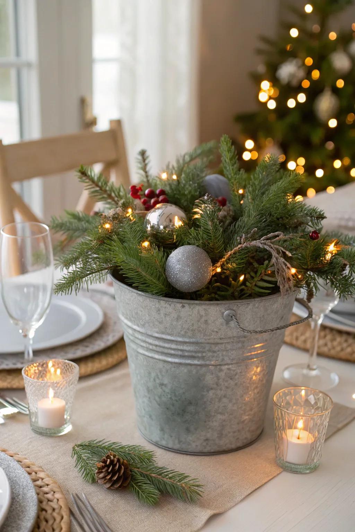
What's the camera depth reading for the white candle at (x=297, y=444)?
94.2 cm
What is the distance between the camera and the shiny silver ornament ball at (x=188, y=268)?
89.2 cm
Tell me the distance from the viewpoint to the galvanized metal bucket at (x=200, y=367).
94.0 cm
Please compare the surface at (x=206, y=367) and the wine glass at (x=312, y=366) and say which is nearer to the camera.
the surface at (x=206, y=367)
